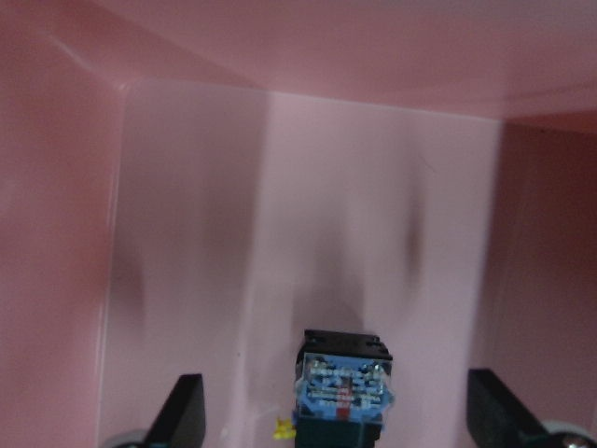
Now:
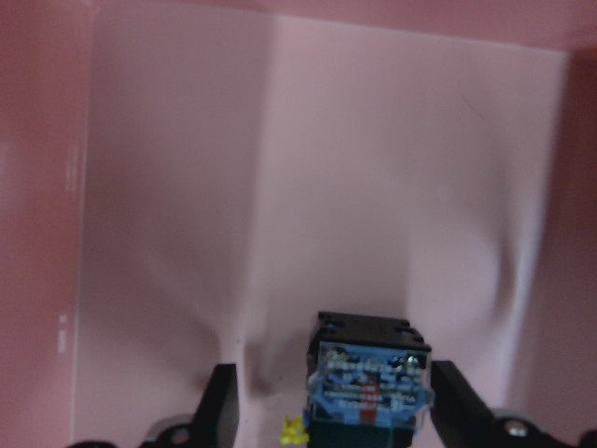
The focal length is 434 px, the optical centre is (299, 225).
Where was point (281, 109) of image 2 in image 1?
[274, 165]
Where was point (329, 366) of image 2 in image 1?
[312, 372]
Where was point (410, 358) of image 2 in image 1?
[377, 366]
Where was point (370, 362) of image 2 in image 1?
[344, 369]
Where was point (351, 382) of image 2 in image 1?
[329, 385]
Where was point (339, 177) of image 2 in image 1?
[321, 220]
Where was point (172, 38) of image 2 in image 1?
[187, 110]
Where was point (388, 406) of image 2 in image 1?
[359, 405]
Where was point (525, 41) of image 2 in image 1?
[467, 113]
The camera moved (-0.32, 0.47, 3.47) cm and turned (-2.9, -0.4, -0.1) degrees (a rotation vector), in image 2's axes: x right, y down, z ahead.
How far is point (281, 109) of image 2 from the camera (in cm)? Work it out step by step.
In image 1: (274, 165)
Lens distortion: small
With the camera's turn undone = (274, 165) rotated by (2.9, 0.4, 0.1) degrees = (277, 142)
Parallax in y = 142 - 109 = 33 px
Pixels from centre = 142 - 225 = -83 px
Depth = (focal length · move down - pixels from centre · move ahead) / parallax = (434 · 0.47 - (-83) · 3.47) / 33 = (203.98 - (-288.01)) / 33 = 491.99 / 33 = 14.9 cm
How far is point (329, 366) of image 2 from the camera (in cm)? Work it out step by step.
In image 1: (312, 372)
Lens distortion: small
With the camera's turn undone = (312, 372) rotated by (2.9, 0.4, 0.1) degrees = (315, 348)
Parallax in y = 348 - 366 = -18 px
Pixels from centre = 348 - 225 = 123 px
Depth = (focal length · move down - pixels from centre · move ahead) / parallax = (434 · 0.47 - 123 · 3.47) / (-18) = (203.98 - 426.81) / (-18) = -222.83 / (-18) = 12.4 cm
